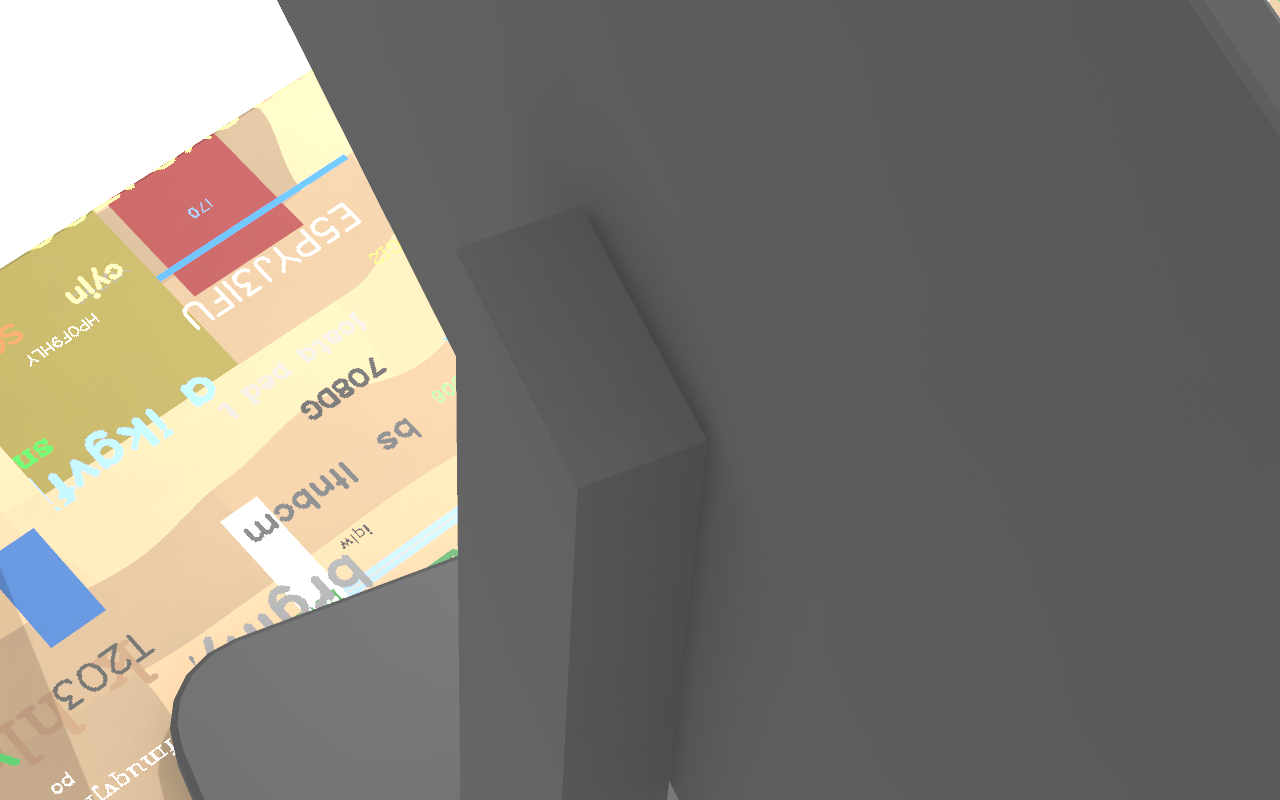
measured depth of the point at column 183, row 453:
91.0 cm
camera depth of the point at column 1119, row 54:
38.1 cm
the point at column 309, row 740 camera range:
85.5 cm
distance camera to the point at column 156, row 533:
89.6 cm
depth at the point at column 190, row 694:
86.0 cm
the point at column 701, row 212 observed depth:
55.3 cm
